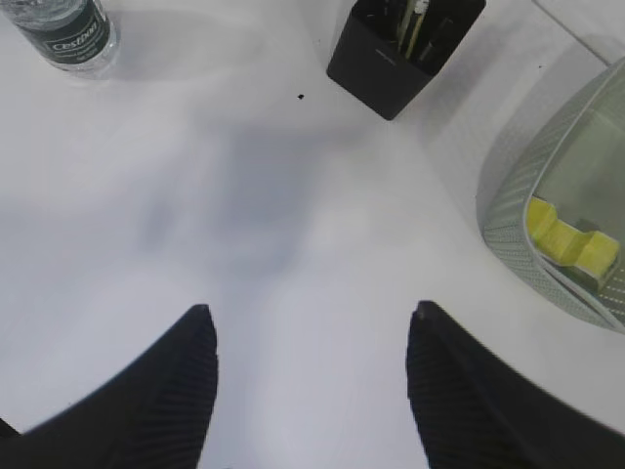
### Is the pen holder @ (367, 65) positioned to the left or right of the gripper in this frame?
A) right B) left
A

### Does the hand have to go higher or lower in its camera image to point at the pen holder @ (367, 65)?
A) up B) down
A

### Distance the end effector must still advance to draw level with the pen holder @ (367, 65)?
A) 28.7 cm B) 109.7 cm C) 214.7 cm D) 56.1 cm
A

